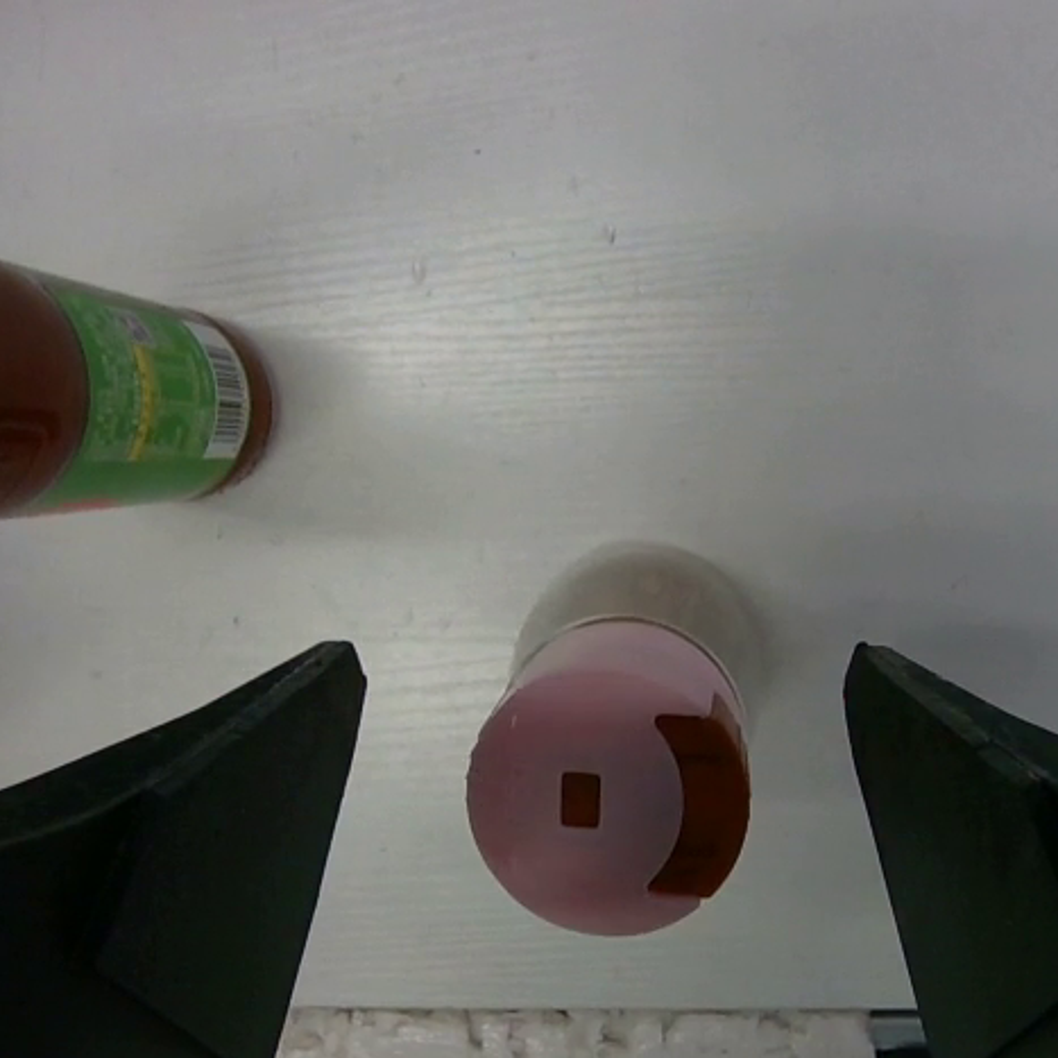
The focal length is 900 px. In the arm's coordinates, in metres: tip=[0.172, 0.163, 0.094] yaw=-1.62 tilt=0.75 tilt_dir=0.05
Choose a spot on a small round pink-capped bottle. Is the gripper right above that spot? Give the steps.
Small round pink-capped bottle: pixel (608, 796)
Going straight down, the gripper lands at: (599, 664)
Gap right in the picture ≈ 0.003 m
Gap up in the picture ≈ -0.019 m
Picture right, in the arm's axes = (cos(yaw), sin(yaw)) = (cos(-1.62), sin(-1.62)) = (-0.049, -0.999)
Picture up, in the arm's axes = (-sin(yaw), cos(yaw)) = (0.999, -0.049)
Move = gap right × picture right + gap up × picture up = 0.003 × (-0.049, -0.999) + (-0.019) × (0.999, -0.049) = (-0.019, -0.002) m
New position = tip + move = (0.172, 0.163) + (-0.019, -0.002) = (0.153, 0.161) m
Length of the move = √((-0.019)² + (-0.002)²) = 0.019 m
Lined up (within 0.02 m)? 0.019 < 0.02, so yes
